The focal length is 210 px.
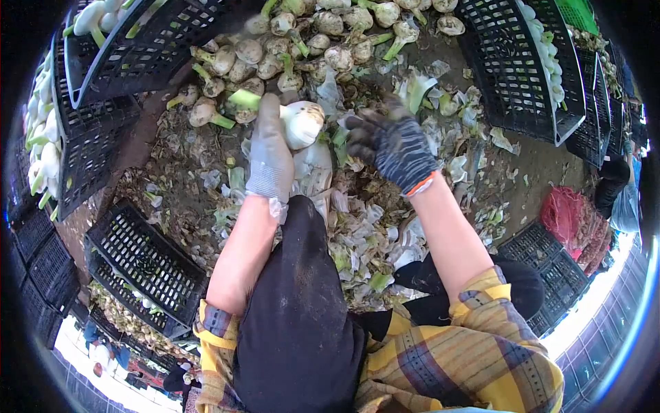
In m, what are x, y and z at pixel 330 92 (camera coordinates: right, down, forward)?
(-0.002, -0.217, 0.369)

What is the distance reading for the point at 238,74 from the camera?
324mm

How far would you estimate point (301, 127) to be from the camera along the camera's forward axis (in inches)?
9.80

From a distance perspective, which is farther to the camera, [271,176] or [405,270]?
[405,270]

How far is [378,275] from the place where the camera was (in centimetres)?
48.5

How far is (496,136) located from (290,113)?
1.811 ft

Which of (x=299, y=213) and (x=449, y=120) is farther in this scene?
(x=449, y=120)

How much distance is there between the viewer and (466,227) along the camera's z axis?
0.255 meters

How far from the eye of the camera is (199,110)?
0.348m

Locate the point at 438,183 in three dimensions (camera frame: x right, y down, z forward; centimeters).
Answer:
(14.0, -2.8, 25.4)

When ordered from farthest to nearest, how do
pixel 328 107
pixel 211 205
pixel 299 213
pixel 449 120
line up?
pixel 211 205 → pixel 449 120 → pixel 328 107 → pixel 299 213

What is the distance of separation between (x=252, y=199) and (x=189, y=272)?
1.852 feet

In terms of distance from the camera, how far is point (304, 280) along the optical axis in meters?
0.220

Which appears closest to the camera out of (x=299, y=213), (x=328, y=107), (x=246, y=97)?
(x=246, y=97)

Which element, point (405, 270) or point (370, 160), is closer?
point (370, 160)

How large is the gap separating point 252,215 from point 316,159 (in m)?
0.226

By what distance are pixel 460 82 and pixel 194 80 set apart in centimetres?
64.5

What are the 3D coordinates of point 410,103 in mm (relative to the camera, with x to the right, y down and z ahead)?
(161, -206, 377)

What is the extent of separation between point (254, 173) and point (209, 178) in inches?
12.81

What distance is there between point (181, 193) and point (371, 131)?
1.750 feet

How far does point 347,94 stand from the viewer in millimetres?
401

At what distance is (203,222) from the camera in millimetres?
541

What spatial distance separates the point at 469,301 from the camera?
0.732 ft
